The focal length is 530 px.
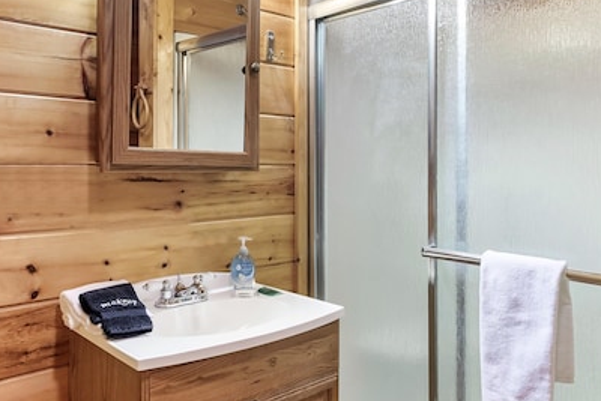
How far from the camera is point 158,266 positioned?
1.57m

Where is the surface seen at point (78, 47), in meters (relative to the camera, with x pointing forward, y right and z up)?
(1.37, -0.60, 0.41)

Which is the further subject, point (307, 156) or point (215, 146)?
point (307, 156)

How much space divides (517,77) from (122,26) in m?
1.11

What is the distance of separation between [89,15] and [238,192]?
72 centimetres

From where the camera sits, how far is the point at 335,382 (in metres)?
1.50

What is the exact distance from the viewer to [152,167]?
4.85ft

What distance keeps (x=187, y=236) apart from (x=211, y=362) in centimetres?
54

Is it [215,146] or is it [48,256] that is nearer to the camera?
[48,256]

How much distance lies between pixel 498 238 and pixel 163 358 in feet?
3.33

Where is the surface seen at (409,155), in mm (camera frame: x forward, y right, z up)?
(1792, 358, 152)

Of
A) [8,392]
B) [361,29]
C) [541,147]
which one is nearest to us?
[8,392]

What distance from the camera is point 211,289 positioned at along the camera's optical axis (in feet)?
5.44

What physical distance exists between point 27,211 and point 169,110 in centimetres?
47

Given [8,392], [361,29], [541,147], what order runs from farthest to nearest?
[361,29] > [541,147] > [8,392]

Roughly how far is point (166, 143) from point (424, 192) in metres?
0.84

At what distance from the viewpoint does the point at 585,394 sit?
1.50 meters

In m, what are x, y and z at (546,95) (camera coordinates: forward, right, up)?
(1.50, 0.67, 0.29)

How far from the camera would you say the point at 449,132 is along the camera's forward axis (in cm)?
166

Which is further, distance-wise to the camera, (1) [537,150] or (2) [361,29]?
(2) [361,29]

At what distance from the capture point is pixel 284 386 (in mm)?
1365

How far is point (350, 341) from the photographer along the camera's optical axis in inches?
78.9

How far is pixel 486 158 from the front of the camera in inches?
63.5
